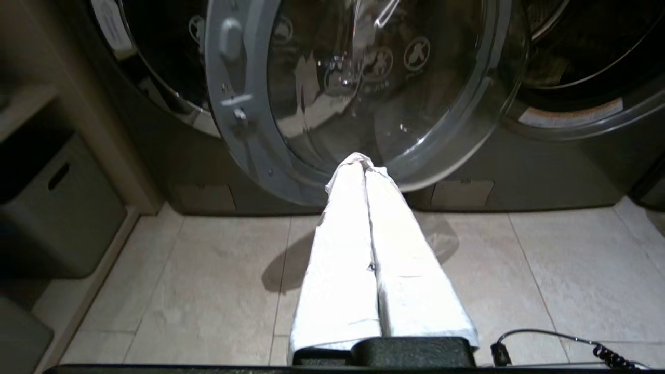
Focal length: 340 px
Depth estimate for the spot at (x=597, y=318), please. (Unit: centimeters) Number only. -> 83.4
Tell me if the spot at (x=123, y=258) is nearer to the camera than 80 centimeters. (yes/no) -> no
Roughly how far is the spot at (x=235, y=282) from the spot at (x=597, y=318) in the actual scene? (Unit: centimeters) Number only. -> 93.8
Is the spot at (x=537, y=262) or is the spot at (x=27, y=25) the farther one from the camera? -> spot at (x=537, y=262)
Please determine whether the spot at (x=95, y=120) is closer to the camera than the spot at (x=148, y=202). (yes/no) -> yes
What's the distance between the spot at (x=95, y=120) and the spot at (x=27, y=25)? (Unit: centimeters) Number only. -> 22.7
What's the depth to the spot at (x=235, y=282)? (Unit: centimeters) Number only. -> 94.6
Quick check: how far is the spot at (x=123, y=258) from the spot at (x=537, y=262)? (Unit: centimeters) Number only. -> 120.4
